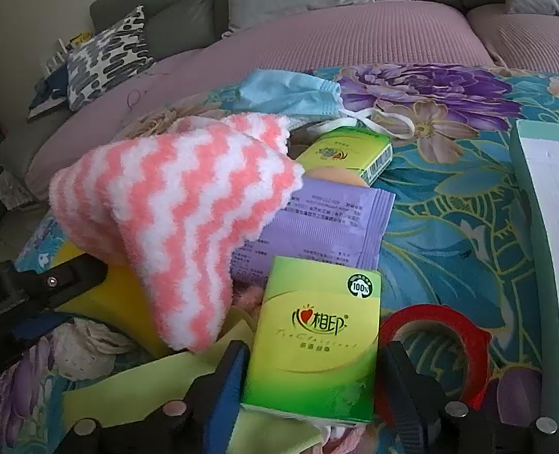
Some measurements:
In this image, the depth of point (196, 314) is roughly 11.8 centimeters.
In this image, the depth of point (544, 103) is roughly 19.6 centimeters.
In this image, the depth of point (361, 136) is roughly 20.1 centimeters.
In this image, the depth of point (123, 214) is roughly 10.4 centimeters.
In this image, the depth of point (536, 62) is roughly 28.9 centimeters.
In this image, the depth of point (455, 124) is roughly 21.1 centimeters.
